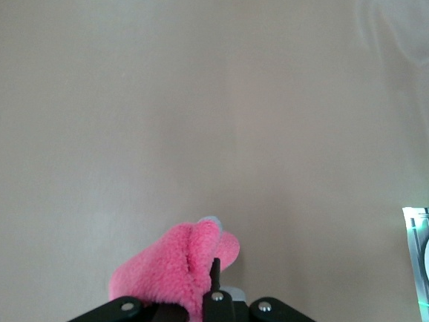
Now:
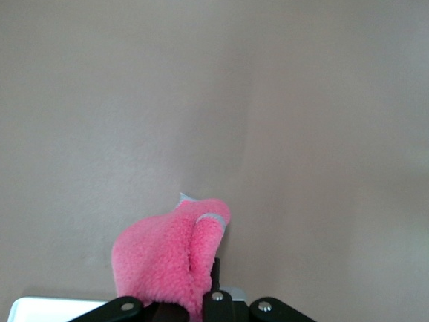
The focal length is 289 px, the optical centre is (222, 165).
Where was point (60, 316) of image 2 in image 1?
out of view
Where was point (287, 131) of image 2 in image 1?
[241, 257]
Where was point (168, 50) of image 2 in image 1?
[101, 209]
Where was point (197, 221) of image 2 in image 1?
moved
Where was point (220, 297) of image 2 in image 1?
on the gripper
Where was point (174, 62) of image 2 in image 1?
[109, 221]
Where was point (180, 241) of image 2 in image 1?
moved
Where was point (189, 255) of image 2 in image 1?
moved
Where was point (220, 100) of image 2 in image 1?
hidden
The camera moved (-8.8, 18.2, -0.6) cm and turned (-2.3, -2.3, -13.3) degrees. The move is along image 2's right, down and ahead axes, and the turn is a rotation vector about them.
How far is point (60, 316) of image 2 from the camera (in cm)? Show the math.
Same point in image 1: out of view, so can't triangulate
Depth ≈ 34.2 cm
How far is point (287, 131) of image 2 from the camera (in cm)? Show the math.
Same point in image 1: (241, 257)
Lens distortion: small
Corrected for the turn = (241, 257) rotated by (2.3, 2.3, 13.3) degrees = (232, 248)
Disparity in y = 248 - 131 = 117 px
Pixels from centre = 248 - 165 = 83 px
Depth = (focal length × move down - pixels from centre × move ahead) / disparity = (289 × 18.2 - 83 × (-0.6)) / 117 = (5259.8 - (-49.8)) / 117 = 5309.6 / 117 = 45.4 cm
